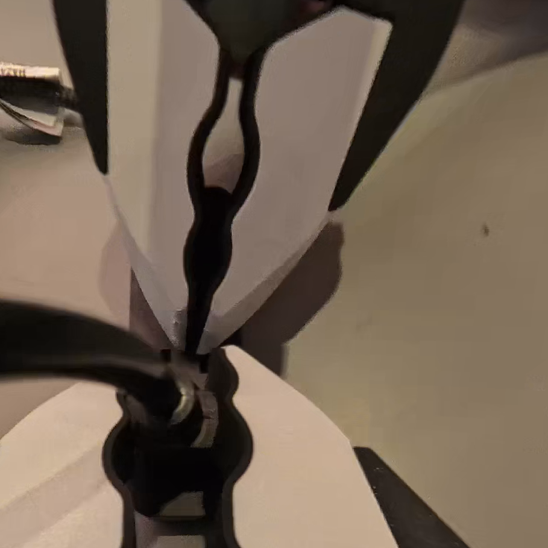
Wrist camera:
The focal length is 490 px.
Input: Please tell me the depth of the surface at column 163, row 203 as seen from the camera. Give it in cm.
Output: approx. 13.4 centimeters
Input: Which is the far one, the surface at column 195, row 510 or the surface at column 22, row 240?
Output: the surface at column 22, row 240
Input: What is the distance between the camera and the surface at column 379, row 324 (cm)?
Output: approx. 19.0 centimeters
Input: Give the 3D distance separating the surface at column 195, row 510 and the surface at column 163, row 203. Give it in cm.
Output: approx. 9.4 centimeters
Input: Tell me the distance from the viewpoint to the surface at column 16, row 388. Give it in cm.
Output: approx. 16.9 centimeters
